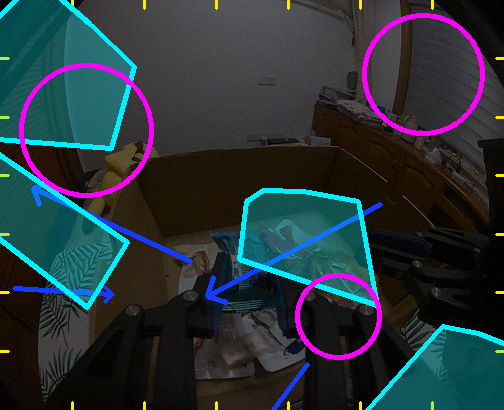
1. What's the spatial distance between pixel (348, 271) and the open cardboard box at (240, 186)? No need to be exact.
Roughly 0.18 metres in a straight line.
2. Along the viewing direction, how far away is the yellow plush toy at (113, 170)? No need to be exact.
Roughly 0.60 metres from the viewpoint.
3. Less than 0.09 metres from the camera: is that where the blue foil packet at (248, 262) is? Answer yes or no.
no
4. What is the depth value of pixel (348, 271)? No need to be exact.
Looks like 0.22 metres.
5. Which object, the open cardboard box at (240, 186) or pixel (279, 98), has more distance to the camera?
The more distant is pixel (279, 98).
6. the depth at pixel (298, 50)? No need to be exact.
1.41 metres, roughly.
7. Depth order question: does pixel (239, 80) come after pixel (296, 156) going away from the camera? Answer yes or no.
yes
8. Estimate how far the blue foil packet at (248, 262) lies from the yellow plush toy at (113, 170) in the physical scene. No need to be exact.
Roughly 0.74 metres in a straight line.
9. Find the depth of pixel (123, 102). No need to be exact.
Roughly 1.26 metres from the viewpoint.
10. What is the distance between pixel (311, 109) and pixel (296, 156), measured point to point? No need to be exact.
Somewhere around 2.03 metres.
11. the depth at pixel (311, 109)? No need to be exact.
1.89 metres or so.
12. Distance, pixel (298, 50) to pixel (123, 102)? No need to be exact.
It's about 1.74 metres.
